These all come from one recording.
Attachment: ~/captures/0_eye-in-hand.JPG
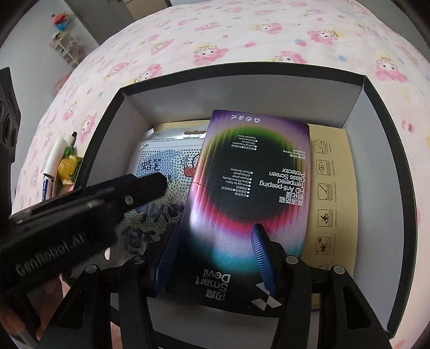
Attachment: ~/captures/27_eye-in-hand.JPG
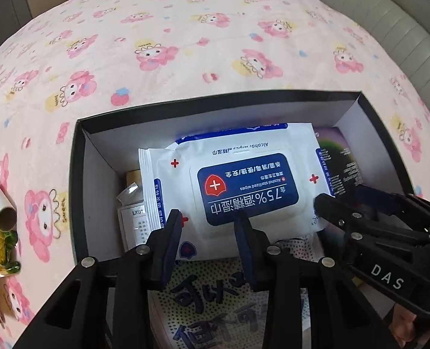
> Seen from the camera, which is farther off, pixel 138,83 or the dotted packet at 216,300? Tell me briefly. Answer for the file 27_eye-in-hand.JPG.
Pixel 138,83, it's more distant.
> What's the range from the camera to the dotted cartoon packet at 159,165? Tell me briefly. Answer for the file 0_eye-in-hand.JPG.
Around 0.189 meters.
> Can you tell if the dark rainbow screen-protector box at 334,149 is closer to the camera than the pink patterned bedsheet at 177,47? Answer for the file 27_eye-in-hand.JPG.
yes
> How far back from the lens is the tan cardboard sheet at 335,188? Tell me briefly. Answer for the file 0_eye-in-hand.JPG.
Maybe 0.146 meters.
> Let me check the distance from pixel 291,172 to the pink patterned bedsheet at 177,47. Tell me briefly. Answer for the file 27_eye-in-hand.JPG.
It's about 0.290 meters.
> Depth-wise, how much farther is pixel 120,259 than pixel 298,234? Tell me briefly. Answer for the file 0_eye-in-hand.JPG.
It's 0.040 meters deeper.
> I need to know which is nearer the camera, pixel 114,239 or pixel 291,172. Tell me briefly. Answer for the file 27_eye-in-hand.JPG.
Pretty sure it's pixel 114,239.
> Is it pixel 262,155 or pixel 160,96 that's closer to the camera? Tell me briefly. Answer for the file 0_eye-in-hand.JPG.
Pixel 262,155 is the nearer one.
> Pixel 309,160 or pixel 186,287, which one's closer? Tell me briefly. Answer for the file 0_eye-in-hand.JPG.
Pixel 186,287 is nearer the lens.
